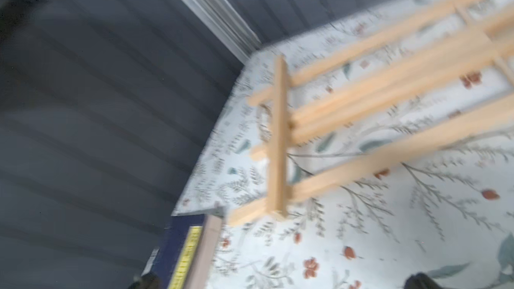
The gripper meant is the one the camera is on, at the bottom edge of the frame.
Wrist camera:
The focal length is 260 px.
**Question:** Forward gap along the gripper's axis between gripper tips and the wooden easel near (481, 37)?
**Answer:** 178 millimeters

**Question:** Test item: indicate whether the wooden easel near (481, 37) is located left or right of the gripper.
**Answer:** right

